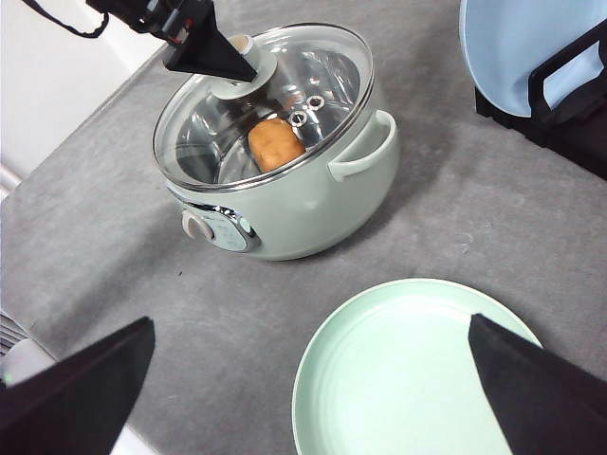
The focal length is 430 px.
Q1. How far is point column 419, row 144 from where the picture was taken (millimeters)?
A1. Around 509 millimeters.

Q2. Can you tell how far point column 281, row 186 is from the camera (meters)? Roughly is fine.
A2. Around 0.36 meters.

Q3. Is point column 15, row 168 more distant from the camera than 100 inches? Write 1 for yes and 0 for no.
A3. 0

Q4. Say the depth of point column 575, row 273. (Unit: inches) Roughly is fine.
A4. Around 14 inches.

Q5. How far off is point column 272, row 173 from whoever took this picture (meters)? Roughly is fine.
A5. Around 0.36 meters.

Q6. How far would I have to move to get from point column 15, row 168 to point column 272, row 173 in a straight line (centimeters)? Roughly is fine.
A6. Around 136 centimeters.

